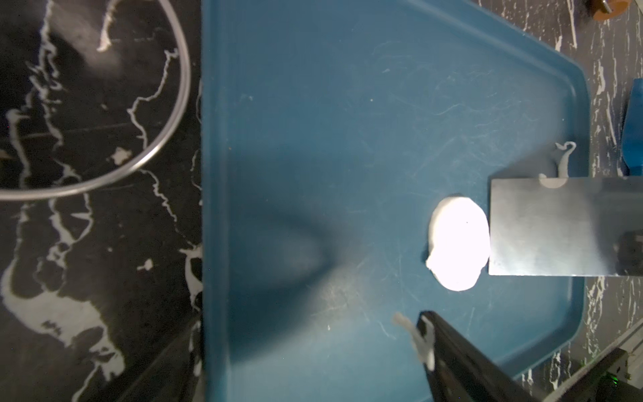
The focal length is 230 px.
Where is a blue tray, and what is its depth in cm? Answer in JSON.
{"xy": [371, 106], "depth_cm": 12.7}
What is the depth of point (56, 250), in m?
0.080
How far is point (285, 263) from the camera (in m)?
0.110
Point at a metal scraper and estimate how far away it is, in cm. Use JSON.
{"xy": [566, 228], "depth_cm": 16.7}
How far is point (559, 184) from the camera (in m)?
0.166
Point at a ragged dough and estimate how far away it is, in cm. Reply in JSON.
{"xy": [458, 226], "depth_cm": 15.6}
